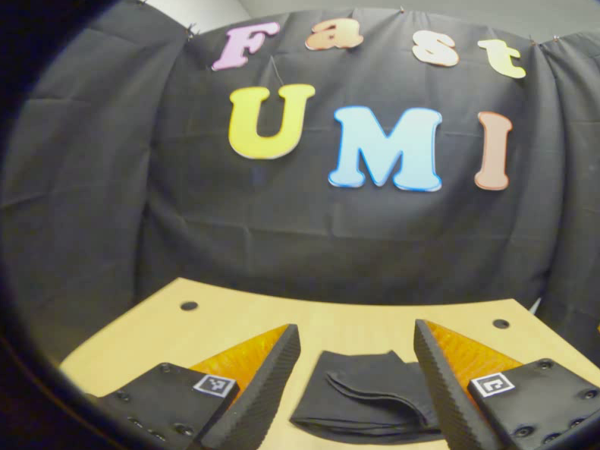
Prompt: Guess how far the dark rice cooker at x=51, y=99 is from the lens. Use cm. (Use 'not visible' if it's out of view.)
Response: not visible

Prompt: From pixel x=263, y=146, how far is pixel x=515, y=196 (cm)?
Response: About 98.8 cm

Prompt: Give a pixel on the light wooden table, and its distance along the optical axis in cm. (Use 'not visible' if it's out of view.)
Response: x=176, y=331, 54.0 cm

